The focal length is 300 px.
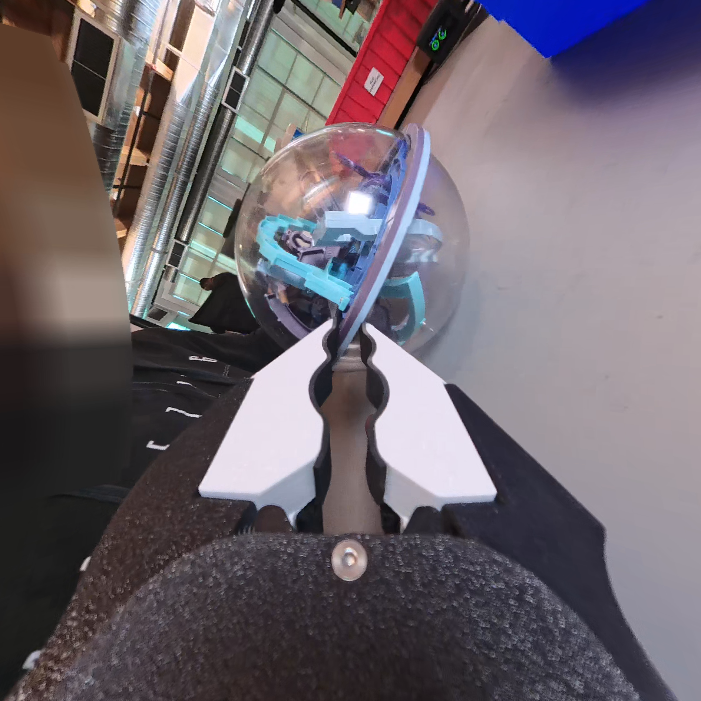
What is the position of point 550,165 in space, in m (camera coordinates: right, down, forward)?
(0.130, -0.120, 0.194)

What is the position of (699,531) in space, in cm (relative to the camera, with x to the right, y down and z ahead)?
(9.6, 5.0, 8.2)

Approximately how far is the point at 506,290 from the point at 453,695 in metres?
0.185

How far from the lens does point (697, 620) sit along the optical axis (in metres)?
0.077

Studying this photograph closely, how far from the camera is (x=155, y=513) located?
60 mm

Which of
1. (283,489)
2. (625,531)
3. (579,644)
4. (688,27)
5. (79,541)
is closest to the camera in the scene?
(579,644)

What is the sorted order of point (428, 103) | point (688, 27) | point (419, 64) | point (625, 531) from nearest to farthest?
point (625, 531) < point (688, 27) < point (428, 103) < point (419, 64)

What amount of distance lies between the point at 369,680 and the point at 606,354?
13.6cm

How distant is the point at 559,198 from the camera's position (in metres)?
0.175

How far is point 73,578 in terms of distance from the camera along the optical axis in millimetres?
196

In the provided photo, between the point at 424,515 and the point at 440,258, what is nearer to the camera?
the point at 424,515

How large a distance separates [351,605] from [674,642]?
0.325 feet

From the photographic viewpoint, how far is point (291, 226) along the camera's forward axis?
0.154 meters

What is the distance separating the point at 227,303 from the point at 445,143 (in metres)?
1.226

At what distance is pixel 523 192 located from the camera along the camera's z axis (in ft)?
0.678

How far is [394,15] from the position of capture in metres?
0.635

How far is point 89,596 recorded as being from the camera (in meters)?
0.048

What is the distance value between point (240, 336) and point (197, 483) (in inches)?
17.24

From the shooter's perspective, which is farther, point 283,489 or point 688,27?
point 688,27

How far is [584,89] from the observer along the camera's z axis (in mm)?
196

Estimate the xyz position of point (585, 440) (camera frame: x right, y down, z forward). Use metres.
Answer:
(0.090, 0.034, 0.115)

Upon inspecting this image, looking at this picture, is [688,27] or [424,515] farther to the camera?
[688,27]
